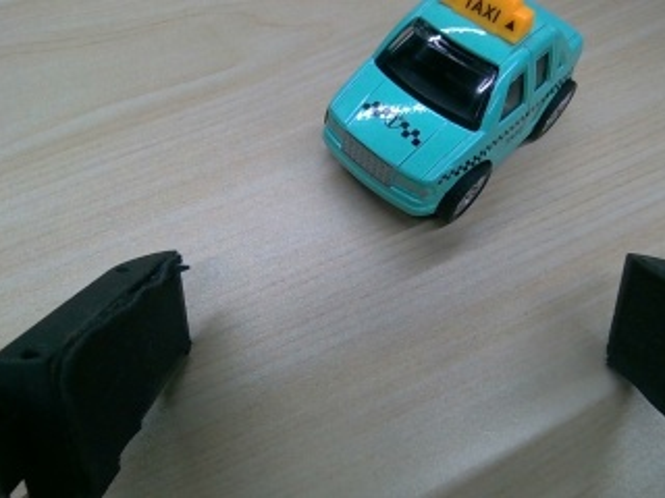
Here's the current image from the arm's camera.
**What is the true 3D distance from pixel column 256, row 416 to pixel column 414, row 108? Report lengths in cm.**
7.8

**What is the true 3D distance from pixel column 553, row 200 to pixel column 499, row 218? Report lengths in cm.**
1.6

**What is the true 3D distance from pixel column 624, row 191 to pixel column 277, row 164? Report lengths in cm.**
9.5

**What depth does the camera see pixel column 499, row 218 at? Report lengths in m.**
0.115

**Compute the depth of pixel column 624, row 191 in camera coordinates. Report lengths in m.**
0.118

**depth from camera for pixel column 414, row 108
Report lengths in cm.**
10.5

